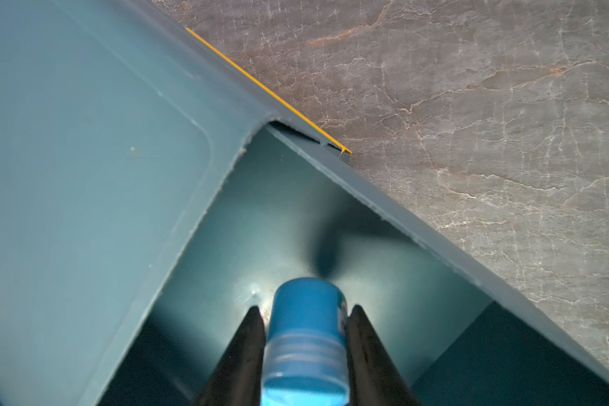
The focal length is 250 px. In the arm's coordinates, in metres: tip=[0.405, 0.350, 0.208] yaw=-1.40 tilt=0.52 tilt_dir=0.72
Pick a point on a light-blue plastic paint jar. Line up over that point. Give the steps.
Light-blue plastic paint jar: at (305, 364)
Going straight down, the gripper lands at: (303, 323)
Gap right in the image ~ 0.008 m
Gap up in the image ~ 0.006 m, ignoring height (the point only appears below the landing spot because of the viewpoint)
Image right, in the arm's axes = (cos(yaw), sin(yaw)) = (cos(-1.40), sin(-1.40)) = (0.170, -0.985)
Image up, in the arm's axes = (-sin(yaw), cos(yaw)) = (0.985, 0.170)
Move = gap right * image right + gap up * image up = 0.008 * (0.170, -0.985) + 0.006 * (0.985, 0.170) = (0.007, -0.007) m
Goal = tip + move = (0.405, 0.350) + (0.007, -0.007) = (0.412, 0.343) m
Distance to move = sqrt(0.007**2 + (-0.007)**2) = 0.010 m
Lined up to begin with (within 0.02 m)? 0.010 < 0.02, so yes
